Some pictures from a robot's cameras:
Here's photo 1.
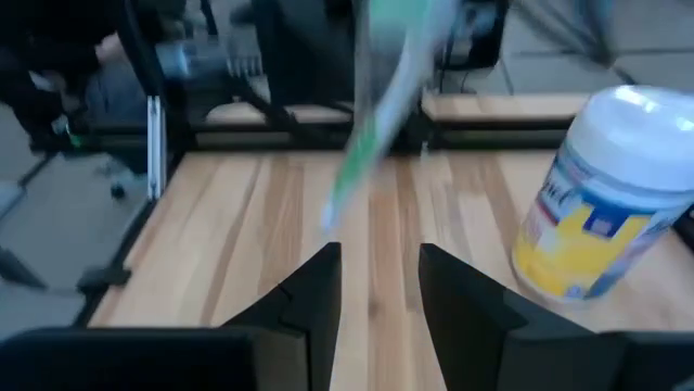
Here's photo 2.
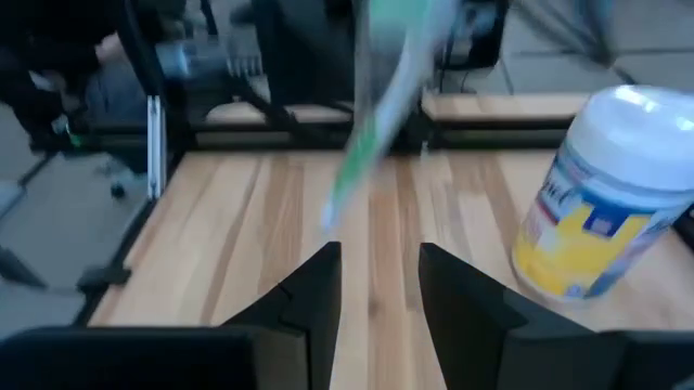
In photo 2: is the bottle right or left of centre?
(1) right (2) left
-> 1
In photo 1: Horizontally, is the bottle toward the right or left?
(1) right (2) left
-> 1
